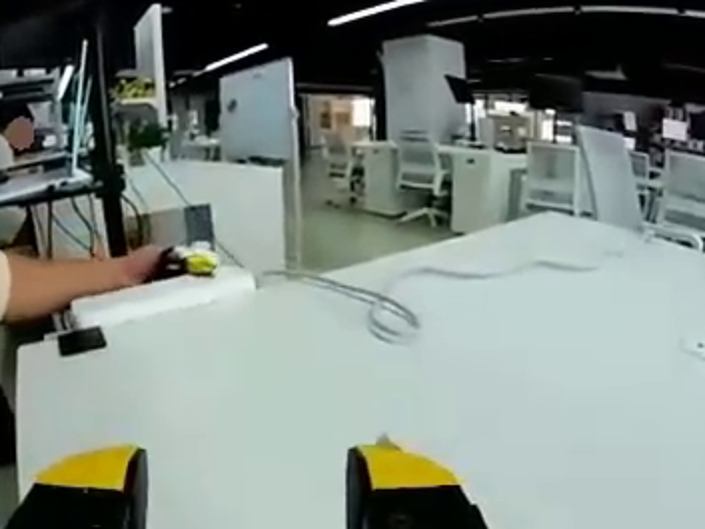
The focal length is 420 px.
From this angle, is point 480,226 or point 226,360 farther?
point 480,226

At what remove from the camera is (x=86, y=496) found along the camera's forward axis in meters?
0.069

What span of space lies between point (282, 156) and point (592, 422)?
7.493 feet

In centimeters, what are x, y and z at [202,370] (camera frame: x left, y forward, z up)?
(12.4, 33.3, -9.1)

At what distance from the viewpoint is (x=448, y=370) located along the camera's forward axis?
353mm

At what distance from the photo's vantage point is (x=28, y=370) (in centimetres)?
29.0

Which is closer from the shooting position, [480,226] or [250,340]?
[250,340]

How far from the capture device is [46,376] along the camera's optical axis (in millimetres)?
289

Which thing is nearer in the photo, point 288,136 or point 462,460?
point 462,460

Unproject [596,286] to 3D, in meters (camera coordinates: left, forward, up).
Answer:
(-0.367, 0.550, -0.032)

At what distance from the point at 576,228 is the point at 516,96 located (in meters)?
5.310

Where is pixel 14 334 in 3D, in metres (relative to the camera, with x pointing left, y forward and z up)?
(1.820, 1.746, -0.408)

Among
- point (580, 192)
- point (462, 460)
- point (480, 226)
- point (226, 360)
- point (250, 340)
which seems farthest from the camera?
point (480, 226)

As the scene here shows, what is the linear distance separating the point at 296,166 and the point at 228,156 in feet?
2.826

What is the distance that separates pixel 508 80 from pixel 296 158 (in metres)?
4.418

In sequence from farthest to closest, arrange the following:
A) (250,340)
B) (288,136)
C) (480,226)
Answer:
(480,226)
(288,136)
(250,340)

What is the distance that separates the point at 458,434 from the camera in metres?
0.273

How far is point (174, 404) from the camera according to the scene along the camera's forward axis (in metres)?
0.283

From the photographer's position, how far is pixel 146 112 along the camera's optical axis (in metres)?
2.833

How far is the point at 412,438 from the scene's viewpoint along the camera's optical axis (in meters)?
0.269

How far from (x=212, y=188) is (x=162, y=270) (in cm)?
136.0

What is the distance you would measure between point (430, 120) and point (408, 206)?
7.006 feet

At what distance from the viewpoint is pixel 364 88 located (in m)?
5.557
